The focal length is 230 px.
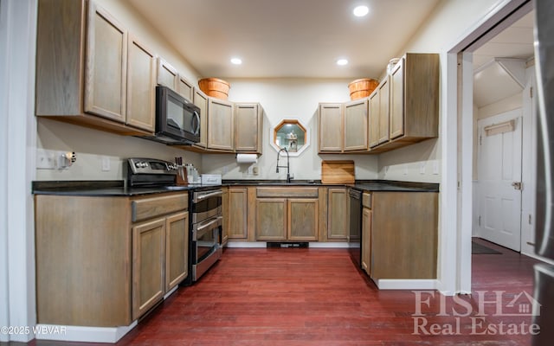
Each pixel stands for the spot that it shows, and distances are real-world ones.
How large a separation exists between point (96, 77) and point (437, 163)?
2.78 meters

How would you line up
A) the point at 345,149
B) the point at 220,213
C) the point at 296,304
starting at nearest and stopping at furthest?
the point at 296,304 < the point at 220,213 < the point at 345,149

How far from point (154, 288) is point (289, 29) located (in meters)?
2.78

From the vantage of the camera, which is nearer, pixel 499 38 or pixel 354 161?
pixel 499 38

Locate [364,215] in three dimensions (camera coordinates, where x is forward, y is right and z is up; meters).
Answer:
(2.41, 0.91, -0.44)

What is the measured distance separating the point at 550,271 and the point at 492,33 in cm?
203

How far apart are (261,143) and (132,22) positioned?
7.17 ft

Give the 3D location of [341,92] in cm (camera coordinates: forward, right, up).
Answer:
(390, 108, 134)

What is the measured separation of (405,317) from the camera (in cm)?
172

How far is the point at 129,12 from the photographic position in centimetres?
219

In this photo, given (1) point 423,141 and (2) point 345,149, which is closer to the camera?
(1) point 423,141

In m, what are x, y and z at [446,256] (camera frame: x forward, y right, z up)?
(2.04, 1.48, -0.73)

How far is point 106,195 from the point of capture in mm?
1424

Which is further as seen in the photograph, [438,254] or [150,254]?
[438,254]

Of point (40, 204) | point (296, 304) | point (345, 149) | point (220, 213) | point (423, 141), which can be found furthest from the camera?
point (345, 149)

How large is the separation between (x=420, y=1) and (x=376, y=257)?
239 centimetres

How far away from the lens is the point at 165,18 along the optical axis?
7.93ft

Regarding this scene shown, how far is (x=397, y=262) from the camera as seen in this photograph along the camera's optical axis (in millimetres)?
2164

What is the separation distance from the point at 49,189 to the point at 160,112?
1020 millimetres

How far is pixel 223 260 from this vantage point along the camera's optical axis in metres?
2.88

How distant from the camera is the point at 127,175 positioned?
2203mm

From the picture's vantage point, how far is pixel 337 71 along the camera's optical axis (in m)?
3.60

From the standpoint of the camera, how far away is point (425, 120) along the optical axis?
2133 mm
